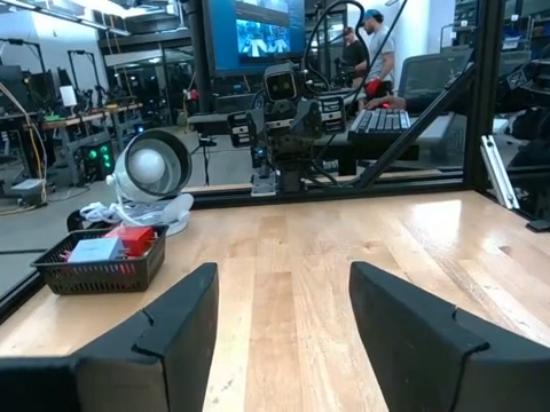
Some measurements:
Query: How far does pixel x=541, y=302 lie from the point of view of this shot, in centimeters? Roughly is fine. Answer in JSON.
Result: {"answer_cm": 40}
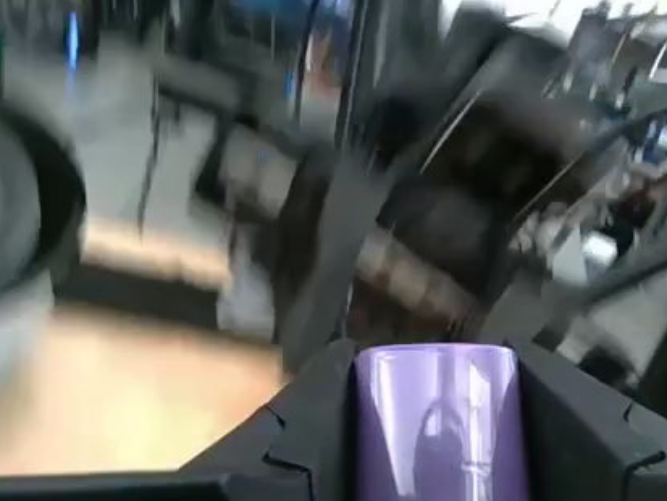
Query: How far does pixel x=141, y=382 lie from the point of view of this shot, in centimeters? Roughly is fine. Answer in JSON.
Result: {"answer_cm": 37}
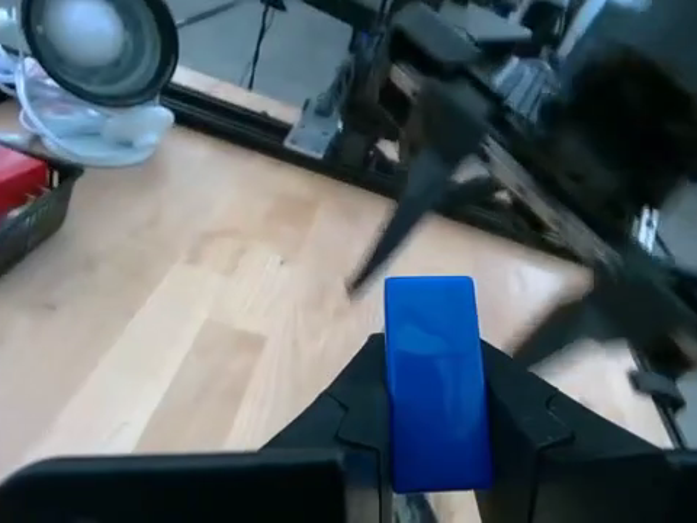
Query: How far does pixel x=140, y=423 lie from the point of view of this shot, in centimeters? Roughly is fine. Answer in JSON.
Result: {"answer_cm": 29}
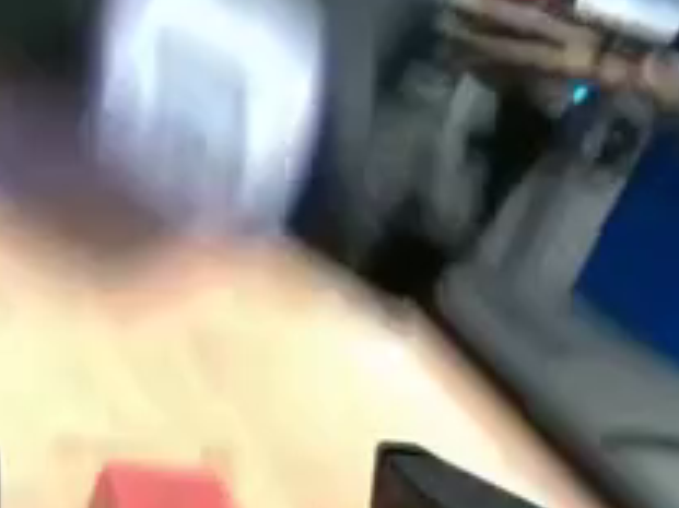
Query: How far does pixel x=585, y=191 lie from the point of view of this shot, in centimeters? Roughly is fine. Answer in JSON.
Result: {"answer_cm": 364}
